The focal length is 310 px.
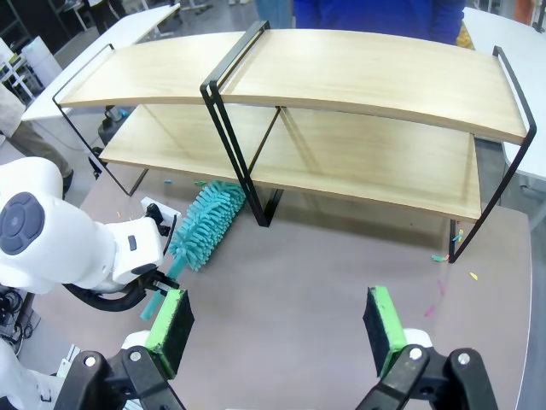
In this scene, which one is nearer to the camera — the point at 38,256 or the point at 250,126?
the point at 38,256

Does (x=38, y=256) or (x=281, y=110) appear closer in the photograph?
(x=38, y=256)

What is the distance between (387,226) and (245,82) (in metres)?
0.407

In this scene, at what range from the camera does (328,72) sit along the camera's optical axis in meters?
0.364

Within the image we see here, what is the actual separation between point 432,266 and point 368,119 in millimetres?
314

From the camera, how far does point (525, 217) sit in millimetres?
536

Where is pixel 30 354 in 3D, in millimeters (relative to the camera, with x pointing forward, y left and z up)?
(1469, 1688, -1001)

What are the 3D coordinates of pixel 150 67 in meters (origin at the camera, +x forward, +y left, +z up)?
(0.476, 0.219, 0.253)

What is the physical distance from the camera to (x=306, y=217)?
65.4 cm

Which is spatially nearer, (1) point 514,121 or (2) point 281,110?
(1) point 514,121

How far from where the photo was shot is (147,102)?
0.430 m

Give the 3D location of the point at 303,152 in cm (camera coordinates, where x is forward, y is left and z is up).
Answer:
(54.1, -5.3, 10.3)

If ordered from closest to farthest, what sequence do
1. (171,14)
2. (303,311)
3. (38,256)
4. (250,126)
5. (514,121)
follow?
(38,256) < (514,121) < (303,311) < (250,126) < (171,14)

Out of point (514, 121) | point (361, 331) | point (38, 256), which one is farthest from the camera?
point (361, 331)

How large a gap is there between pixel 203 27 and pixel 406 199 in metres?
3.632

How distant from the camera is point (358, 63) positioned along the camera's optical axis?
36.5cm

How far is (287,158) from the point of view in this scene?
541 mm

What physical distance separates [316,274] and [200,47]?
472mm

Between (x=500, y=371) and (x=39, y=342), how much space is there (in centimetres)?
237.6

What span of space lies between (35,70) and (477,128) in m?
5.577

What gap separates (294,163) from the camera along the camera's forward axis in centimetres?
53.1

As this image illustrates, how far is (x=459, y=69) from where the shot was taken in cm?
33.2

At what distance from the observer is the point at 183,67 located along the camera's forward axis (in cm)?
44.6
